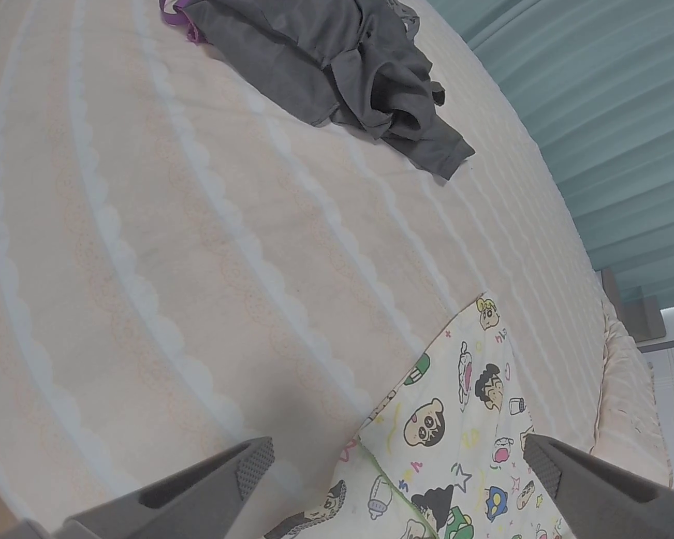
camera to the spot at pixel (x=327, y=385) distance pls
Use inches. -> 7.1 in
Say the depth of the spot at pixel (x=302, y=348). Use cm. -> 18.4 cm
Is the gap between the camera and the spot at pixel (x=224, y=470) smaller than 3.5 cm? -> no
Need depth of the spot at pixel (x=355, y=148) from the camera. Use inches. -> 11.1 in
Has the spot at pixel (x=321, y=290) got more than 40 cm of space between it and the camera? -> no
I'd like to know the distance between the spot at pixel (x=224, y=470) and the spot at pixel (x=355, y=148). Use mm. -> 292 mm
